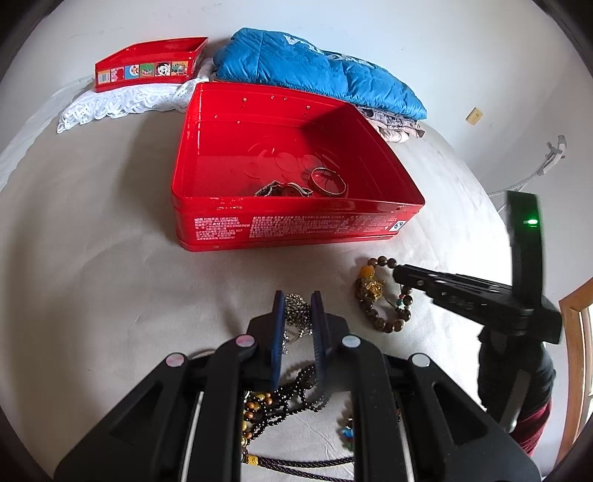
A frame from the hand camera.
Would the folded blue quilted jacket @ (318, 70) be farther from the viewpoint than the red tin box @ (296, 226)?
yes
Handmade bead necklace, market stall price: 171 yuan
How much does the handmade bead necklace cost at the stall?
The necklace costs 171 yuan.
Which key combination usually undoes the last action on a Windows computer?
Ctrl + Z
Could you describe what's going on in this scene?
An open red box with a few pieces of jewelry inside sits on a pale, cloth-like surface, with beaded strands and a chain lying in front of it. Black gripper jaws reach in from the bottom, and another black gripper comes in from the right. Behind the box are a smaller red container, white lacy fabric and a puffy blue item.
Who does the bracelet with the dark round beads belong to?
I can't tell from the photo who owns the bracelet.
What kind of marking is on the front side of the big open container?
It has rows of small pale printed text.
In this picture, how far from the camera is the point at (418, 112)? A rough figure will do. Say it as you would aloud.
four hundred sixteen millimetres
